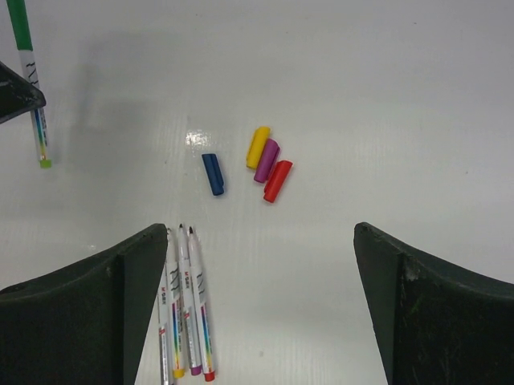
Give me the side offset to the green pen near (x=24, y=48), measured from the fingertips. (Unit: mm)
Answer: Left by 192 mm.
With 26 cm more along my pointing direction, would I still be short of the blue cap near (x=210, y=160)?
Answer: No.
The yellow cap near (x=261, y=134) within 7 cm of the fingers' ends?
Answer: No.
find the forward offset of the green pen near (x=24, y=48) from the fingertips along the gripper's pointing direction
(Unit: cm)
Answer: 17.1 cm.
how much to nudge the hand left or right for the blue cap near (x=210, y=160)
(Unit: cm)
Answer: Left by 4.8 cm.
